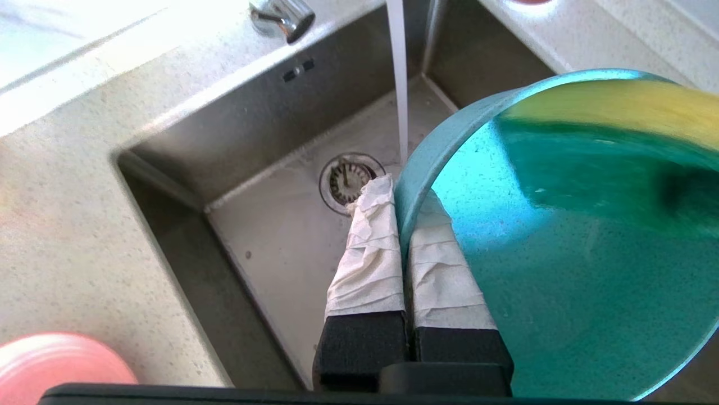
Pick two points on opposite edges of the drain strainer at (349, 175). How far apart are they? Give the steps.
Physical span ~ 11.3 cm
Edge pixels: (325, 203), (368, 155)
Apparent span = sqrt((368 - 325)**2 + (203 - 155)**2) = 64 px
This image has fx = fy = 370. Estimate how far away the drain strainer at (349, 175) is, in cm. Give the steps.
Distance from the camera = focal length * physical span / apparent span = 370 * 11.3 / 64 = 65.3 cm
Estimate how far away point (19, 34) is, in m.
0.37
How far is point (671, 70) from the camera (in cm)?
48.5
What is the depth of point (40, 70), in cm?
39.8
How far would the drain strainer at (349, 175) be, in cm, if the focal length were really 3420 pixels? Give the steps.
Distance from the camera = focal length * physical span / apparent span = 3420 * 11.3 / 64 = 603.8 cm
